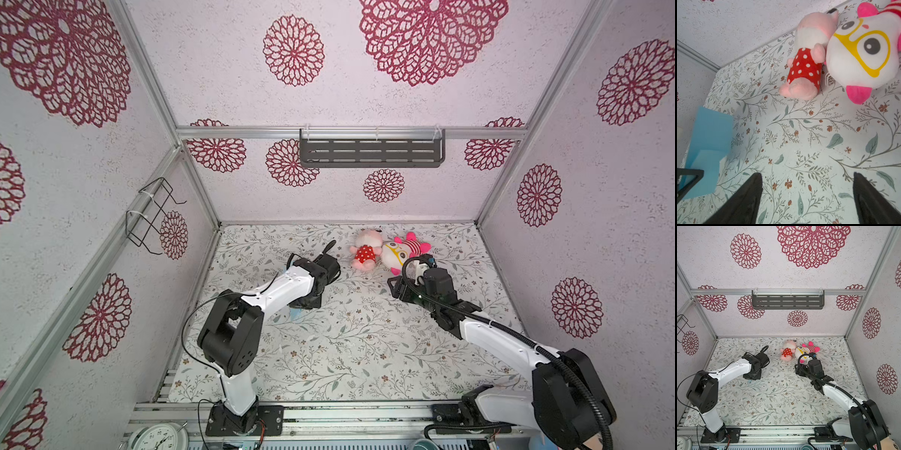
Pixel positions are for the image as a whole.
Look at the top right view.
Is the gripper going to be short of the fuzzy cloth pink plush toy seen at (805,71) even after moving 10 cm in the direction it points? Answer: Yes
